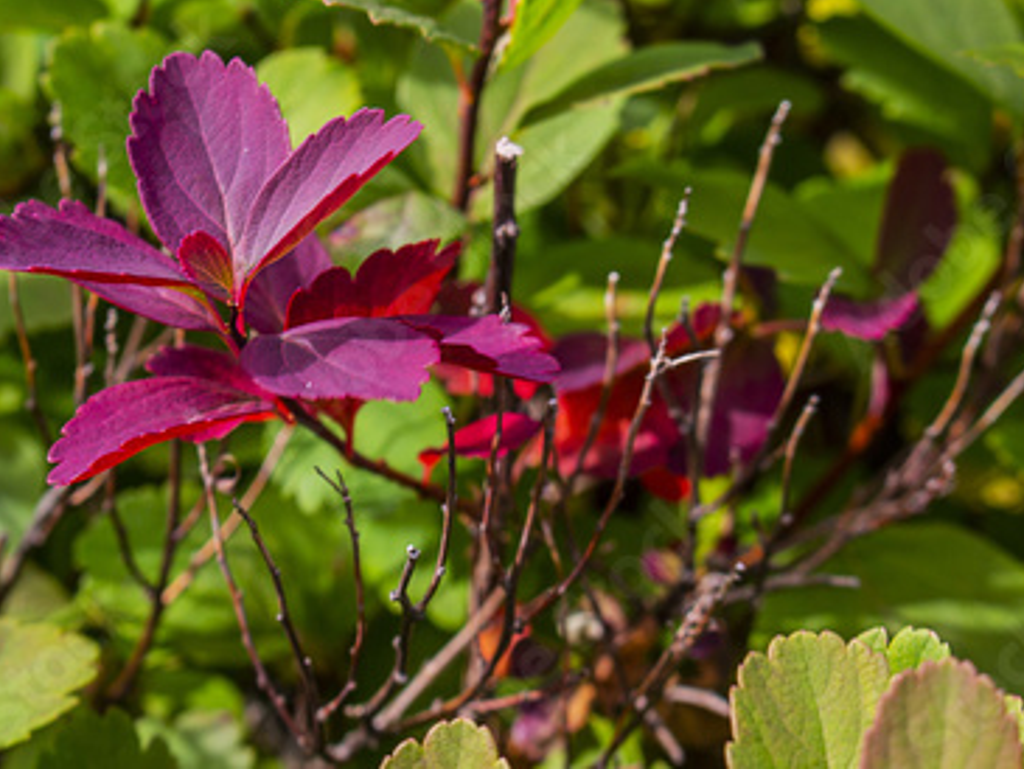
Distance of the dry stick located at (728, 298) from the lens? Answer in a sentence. The dry stick located at (728, 298) appears at a camera distance of 11.4 inches.
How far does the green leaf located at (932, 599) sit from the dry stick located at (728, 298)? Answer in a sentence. As the crow flies, the dry stick located at (728, 298) to the green leaf located at (932, 599) is 3.6 inches.
